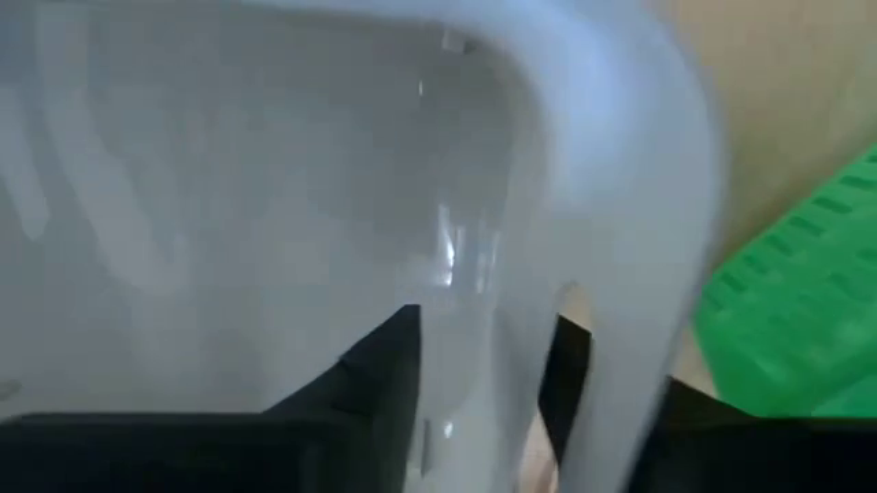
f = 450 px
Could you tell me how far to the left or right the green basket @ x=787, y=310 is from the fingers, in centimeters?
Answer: Something like 6.5cm right.
